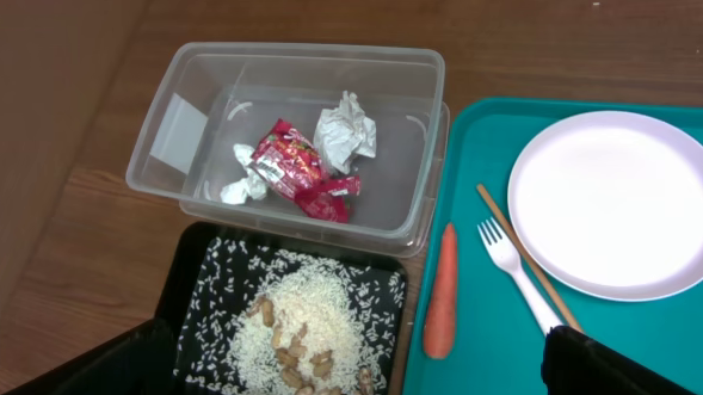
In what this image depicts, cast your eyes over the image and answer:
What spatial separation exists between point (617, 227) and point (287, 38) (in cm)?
47.2

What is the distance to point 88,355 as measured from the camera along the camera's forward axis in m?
0.07

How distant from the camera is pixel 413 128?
1.483 ft

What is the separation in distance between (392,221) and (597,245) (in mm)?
201

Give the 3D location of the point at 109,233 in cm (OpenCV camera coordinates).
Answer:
(-32.9, 4.9, 52.9)

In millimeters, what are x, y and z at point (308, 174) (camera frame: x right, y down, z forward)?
(-46, -24, 421)

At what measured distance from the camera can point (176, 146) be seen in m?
0.46

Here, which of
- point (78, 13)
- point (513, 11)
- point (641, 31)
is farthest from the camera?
point (78, 13)

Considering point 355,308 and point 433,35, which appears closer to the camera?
point 355,308

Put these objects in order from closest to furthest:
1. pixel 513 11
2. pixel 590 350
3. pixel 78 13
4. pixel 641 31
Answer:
pixel 590 350 → pixel 641 31 → pixel 513 11 → pixel 78 13

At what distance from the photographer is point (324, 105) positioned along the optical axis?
48.5 centimetres

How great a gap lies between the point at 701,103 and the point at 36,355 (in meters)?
0.82

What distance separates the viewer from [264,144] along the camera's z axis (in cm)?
42.5

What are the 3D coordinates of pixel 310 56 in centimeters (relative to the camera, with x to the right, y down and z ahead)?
(-4.3, -14.8, 41.1)

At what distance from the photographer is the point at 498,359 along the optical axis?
0.35 m

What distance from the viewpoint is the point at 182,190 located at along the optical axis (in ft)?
1.58

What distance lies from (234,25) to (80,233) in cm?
37.2

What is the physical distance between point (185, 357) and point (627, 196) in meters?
0.50

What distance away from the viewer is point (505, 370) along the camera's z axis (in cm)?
35.0

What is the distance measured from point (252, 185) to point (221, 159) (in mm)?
94

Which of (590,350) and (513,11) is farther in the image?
(513,11)

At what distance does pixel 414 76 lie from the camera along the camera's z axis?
0.40m

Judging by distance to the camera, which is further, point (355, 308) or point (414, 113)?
point (414, 113)
